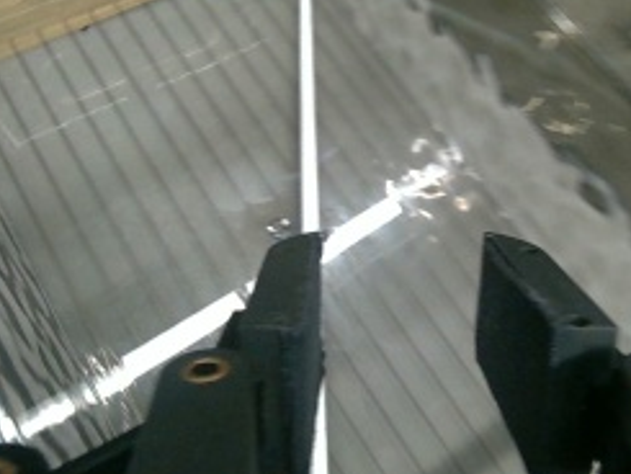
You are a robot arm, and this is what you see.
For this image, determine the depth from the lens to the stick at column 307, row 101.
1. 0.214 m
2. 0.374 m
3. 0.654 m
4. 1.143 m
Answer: 1. 0.214 m
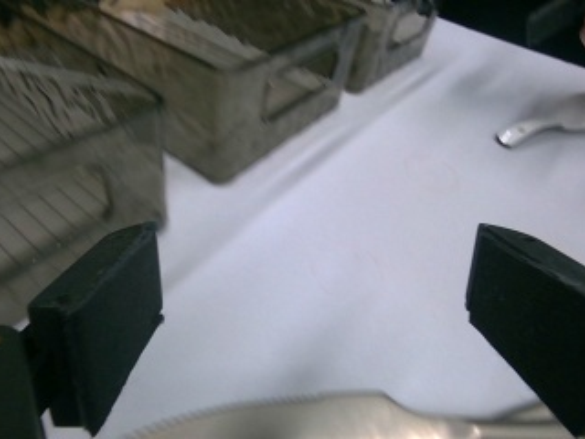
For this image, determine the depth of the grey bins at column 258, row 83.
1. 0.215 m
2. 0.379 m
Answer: 1. 0.215 m
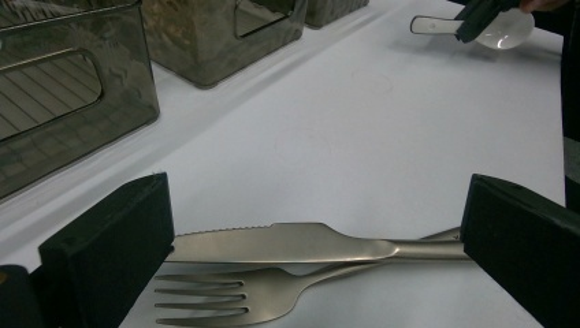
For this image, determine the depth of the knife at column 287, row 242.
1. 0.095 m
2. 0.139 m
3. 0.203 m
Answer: 2. 0.139 m
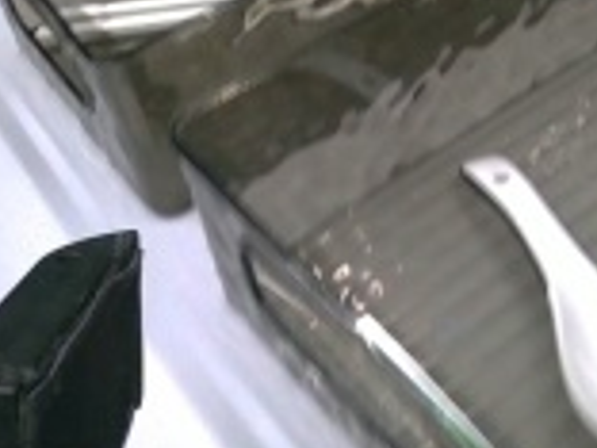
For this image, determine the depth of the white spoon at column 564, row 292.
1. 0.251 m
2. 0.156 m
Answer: 1. 0.251 m
